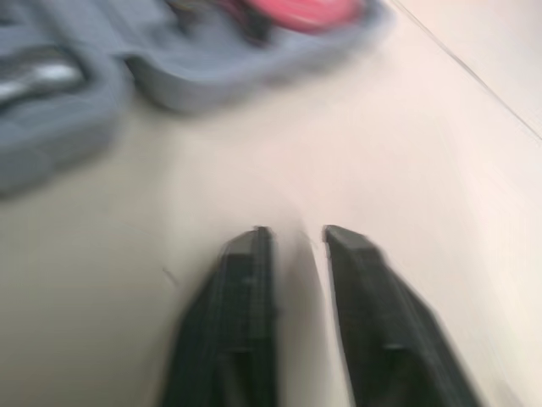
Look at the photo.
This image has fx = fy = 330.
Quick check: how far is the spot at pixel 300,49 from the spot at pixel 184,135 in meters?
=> About 0.054m
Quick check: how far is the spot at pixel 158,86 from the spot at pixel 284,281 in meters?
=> About 0.070m
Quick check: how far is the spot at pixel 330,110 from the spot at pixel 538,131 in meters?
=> About 0.144m
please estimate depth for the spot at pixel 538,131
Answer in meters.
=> About 0.193m
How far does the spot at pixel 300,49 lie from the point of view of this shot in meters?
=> About 0.123m
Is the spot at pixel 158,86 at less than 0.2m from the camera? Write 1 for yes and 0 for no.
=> 1
